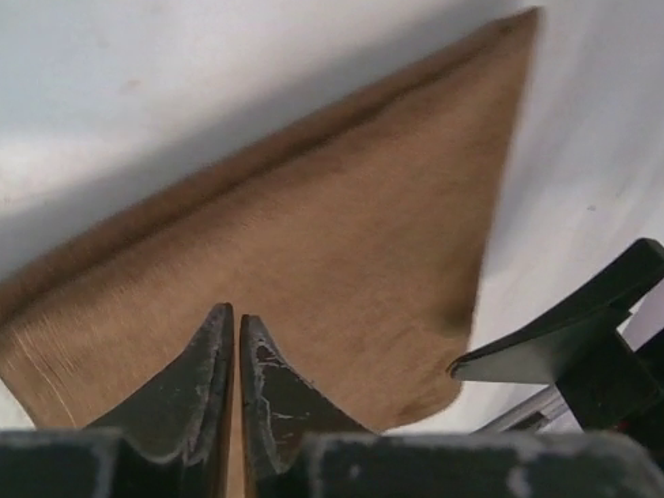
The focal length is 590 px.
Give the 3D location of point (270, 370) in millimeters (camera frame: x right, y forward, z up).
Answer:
(-11, 100, -21)

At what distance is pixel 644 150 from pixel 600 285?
0.639ft

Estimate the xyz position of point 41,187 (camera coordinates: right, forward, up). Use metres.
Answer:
(-0.077, 0.145, 0.016)

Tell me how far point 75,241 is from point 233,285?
0.206 ft

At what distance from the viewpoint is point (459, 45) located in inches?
9.40

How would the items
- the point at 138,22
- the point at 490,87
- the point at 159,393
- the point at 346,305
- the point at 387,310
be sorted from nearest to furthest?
the point at 159,393
the point at 138,22
the point at 490,87
the point at 346,305
the point at 387,310

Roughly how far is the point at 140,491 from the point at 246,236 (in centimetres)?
15.9

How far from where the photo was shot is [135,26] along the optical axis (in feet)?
0.465

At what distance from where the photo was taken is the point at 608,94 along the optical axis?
0.374 metres

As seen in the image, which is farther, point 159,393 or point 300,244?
point 300,244

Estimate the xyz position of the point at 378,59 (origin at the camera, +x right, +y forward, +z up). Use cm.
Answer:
(1.6, 21.3, 6.7)

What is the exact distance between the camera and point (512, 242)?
39.7 centimetres

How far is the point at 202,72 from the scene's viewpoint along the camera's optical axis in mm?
163

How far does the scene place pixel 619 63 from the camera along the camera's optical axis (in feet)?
1.187

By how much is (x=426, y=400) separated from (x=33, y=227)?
1.006ft

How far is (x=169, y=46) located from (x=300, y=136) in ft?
0.198

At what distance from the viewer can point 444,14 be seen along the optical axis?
0.226m

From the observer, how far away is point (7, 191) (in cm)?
13.9

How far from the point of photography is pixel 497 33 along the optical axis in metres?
0.244

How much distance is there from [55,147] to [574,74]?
10.98 inches

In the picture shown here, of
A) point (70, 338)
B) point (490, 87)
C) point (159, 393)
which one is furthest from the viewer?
point (490, 87)

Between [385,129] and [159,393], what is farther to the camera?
[385,129]

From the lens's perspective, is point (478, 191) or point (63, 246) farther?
point (478, 191)
